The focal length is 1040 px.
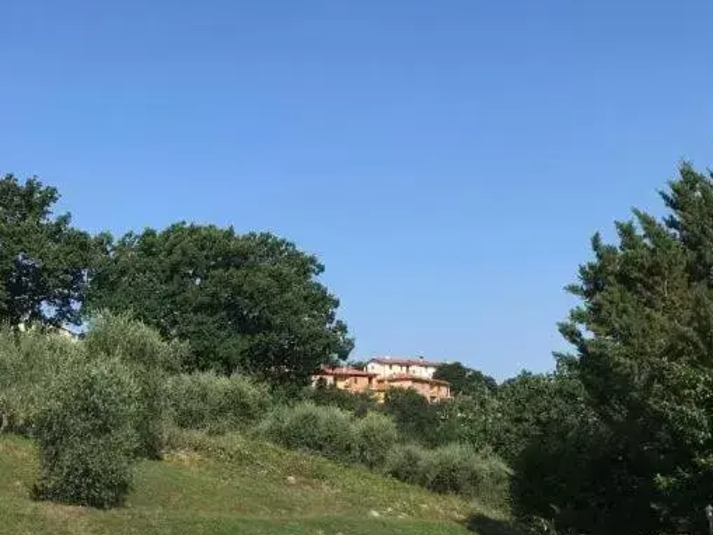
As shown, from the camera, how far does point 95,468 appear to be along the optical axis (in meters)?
23.8

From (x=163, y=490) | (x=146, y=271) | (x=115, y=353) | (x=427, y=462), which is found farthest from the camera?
(x=146, y=271)

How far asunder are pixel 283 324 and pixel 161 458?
28.6 meters

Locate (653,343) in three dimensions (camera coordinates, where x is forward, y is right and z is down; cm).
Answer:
(2376, 646, 170)

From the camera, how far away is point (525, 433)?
3916 cm

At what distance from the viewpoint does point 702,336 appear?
77.3 ft

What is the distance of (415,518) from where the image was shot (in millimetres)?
33484

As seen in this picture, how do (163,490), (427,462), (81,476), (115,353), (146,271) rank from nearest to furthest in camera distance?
(81,476) → (163,490) → (115,353) → (427,462) → (146,271)

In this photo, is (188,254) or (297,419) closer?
(297,419)

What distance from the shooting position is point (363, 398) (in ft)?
254

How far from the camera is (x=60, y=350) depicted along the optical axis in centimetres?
3586

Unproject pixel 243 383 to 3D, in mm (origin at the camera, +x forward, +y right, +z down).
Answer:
(48854, -5363, 5471)

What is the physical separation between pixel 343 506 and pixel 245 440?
7.11m

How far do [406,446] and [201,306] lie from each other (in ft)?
69.5

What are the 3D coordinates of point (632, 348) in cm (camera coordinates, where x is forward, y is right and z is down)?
(2409, 610, 182)

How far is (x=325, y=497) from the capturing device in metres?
35.3

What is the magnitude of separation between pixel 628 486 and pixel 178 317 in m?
40.4

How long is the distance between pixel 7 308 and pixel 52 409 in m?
38.8

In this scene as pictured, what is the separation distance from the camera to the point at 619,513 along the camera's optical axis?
82.7 feet

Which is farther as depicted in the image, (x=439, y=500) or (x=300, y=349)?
(x=300, y=349)

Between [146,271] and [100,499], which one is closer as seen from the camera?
[100,499]

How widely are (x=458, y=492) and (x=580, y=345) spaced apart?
19057 millimetres

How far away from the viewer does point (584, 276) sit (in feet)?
92.2
